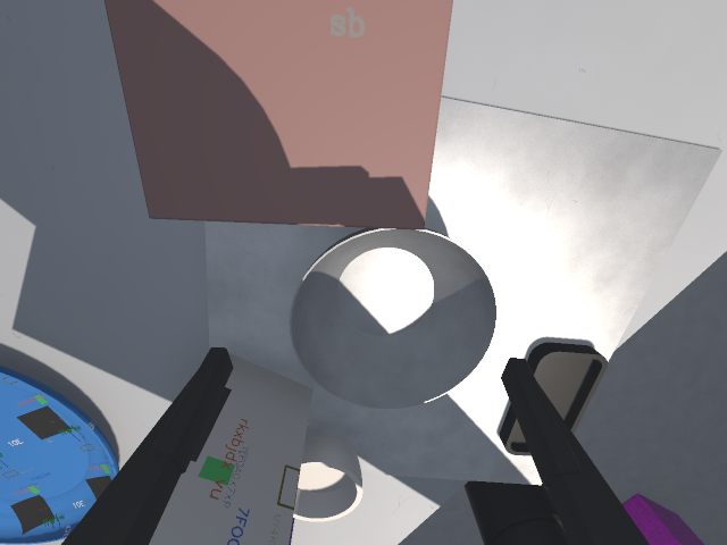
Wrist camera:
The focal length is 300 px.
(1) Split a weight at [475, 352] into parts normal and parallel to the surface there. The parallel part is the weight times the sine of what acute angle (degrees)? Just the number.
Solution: 83
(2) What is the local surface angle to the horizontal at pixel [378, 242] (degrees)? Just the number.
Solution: 45
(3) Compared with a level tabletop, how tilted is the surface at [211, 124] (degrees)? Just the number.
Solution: 0
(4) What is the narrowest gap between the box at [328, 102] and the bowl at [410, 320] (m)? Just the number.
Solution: 0.01
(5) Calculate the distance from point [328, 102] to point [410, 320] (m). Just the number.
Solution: 0.17
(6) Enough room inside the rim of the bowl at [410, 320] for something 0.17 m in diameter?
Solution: nope
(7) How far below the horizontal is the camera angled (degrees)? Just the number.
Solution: 68
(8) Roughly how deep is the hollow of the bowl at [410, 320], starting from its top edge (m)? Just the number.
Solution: 0.05
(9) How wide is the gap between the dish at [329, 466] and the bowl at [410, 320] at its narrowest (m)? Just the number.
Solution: 0.09
